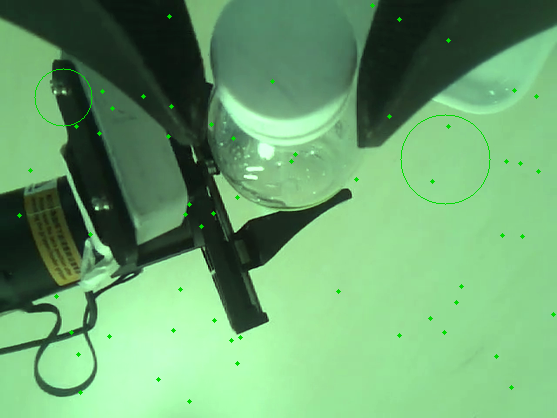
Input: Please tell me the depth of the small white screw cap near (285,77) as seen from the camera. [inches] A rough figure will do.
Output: 4 inches
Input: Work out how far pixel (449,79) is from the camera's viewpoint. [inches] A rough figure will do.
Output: 3 inches
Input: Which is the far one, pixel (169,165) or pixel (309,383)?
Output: Pixel (309,383)
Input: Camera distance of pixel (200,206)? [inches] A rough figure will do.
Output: 8 inches
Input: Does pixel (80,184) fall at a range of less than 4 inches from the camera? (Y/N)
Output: N
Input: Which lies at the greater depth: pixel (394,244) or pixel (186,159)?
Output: Pixel (394,244)
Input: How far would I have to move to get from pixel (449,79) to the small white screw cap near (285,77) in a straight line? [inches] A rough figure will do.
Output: 2 inches
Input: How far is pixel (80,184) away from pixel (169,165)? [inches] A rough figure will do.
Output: 2 inches
